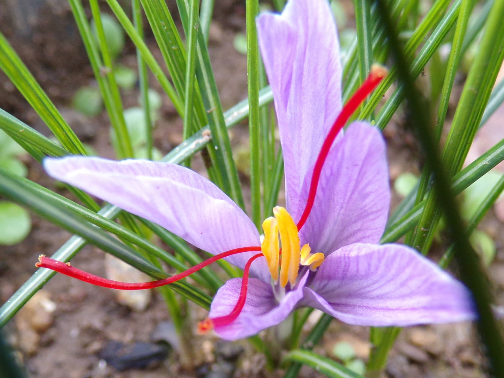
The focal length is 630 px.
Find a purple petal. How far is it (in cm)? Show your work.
Pixel: (166, 202)
Endpoints: (48, 158), (260, 243)
Apparent size = √((260 − 48)² + (243 − 158)²) = 228 px
True size ≈ 3.4 cm
Distance from the camera = focal length × true size / apparent size = 630 × 3.4 / 228 = 9.4 cm
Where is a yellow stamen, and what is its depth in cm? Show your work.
Pixel: (287, 248)
Endpoints: (273, 208), (295, 282)
Apparent size = √((295 − 273)² + (282 − 208)²) = 77 px
True size ≈ 1.3 cm
Distance from the camera = focal length × true size / apparent size = 630 × 1.3 / 77 = 10.6 cm
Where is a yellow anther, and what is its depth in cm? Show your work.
Pixel: (287, 246)
Endpoints: (282, 207), (291, 284)
Apparent size = √((291 − 282)² + (284 − 207)²) = 78 px
True size ≈ 1.2 cm
Distance from the camera = focal length × true size / apparent size = 630 × 1.2 / 78 = 9.7 cm
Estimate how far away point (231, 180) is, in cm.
12.9
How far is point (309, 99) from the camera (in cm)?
10.3
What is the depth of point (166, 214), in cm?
9.2
